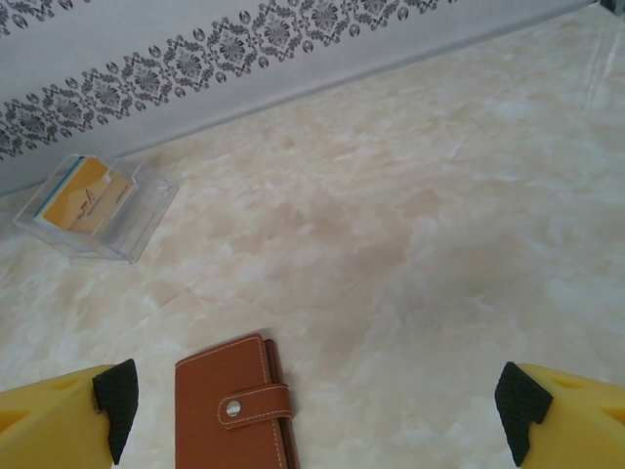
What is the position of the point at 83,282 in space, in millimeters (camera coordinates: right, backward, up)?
(-240, -399, -46)

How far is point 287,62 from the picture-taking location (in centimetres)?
48.8

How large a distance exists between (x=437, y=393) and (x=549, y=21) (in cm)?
44.5

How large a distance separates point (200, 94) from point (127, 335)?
32.8 centimetres

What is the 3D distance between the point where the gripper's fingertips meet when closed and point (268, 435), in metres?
0.17

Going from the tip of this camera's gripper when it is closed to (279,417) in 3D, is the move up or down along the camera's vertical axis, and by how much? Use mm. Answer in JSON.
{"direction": "down", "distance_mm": 80}

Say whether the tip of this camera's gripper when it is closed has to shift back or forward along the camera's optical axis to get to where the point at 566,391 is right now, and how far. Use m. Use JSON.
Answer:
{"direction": "back", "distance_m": 0.020}

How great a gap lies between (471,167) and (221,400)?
0.28 m

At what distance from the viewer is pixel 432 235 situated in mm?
310

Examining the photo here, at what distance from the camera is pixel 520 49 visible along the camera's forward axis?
421 mm

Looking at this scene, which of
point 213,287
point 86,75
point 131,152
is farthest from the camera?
point 131,152

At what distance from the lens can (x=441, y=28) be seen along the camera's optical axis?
0.47 metres

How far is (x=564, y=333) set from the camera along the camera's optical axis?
0.781ft

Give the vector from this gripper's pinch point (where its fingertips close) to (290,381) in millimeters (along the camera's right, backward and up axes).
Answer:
(-16, -178, -66)

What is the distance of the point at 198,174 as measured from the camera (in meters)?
0.46

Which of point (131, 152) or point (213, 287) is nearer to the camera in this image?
point (213, 287)

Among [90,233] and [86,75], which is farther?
[86,75]

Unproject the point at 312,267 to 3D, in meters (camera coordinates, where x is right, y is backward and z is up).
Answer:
(-0.001, -0.326, -0.024)

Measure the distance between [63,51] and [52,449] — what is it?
532 millimetres

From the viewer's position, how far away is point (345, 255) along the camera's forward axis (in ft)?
1.06

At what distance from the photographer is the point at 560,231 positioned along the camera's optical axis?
0.28 m

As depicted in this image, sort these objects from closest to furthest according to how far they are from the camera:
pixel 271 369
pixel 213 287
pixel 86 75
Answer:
pixel 271 369
pixel 213 287
pixel 86 75

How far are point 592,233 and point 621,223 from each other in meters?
0.02

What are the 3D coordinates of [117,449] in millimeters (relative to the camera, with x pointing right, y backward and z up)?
(-45, -87, -48)

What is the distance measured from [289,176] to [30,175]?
1.456 ft

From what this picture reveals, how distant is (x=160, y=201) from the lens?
44.3cm

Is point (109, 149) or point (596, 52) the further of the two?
point (109, 149)
